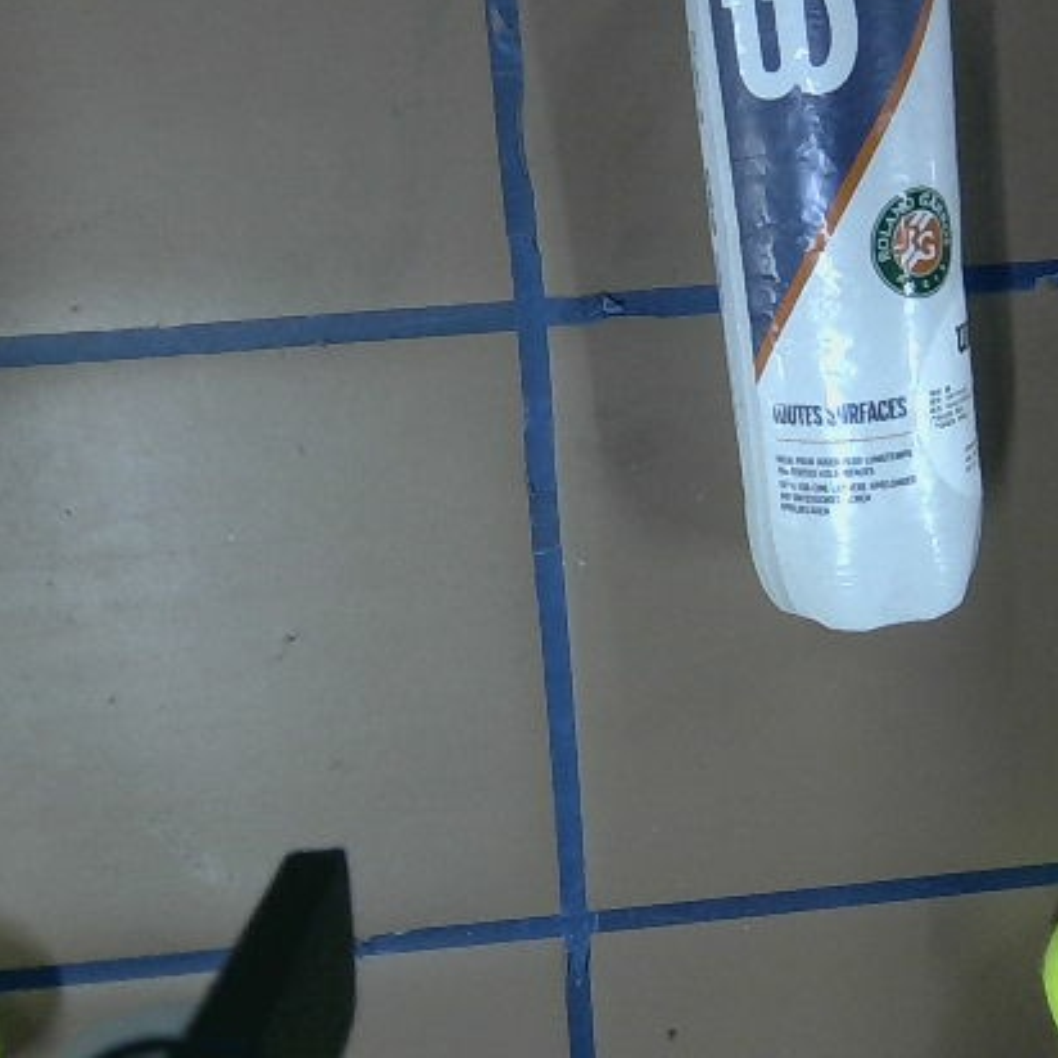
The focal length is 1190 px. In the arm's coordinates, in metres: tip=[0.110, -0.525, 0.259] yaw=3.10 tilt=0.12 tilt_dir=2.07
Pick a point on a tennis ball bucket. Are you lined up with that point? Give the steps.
Tennis ball bucket: at (843, 263)
Where the gripper would land: (605, 462)
Offset right in the picture ≈ 0.065 m
Offset up in the picture ≈ 0.072 m
Picture right, in the arm's axes = (cos(yaw), sin(yaw)) = (cos(3.10), sin(3.10)) = (-0.999, 0.042)
Picture up, in the arm's axes = (-sin(yaw), cos(yaw)) = (-0.042, -0.999)
Move = offset right · picture right + offset up · picture up = 0.065 · (-0.999, 0.042) + 0.072 · (-0.042, -0.999) = (-0.068, -0.069) m
Target = tip + move = (0.110, -0.525) + (-0.068, -0.069) = (0.042, -0.594) m
Length of the move = √((-0.068)² + (-0.069)²) = 0.097 m
Lined up (within 0.02 m)? 0.097 ≥ 0.02, so no
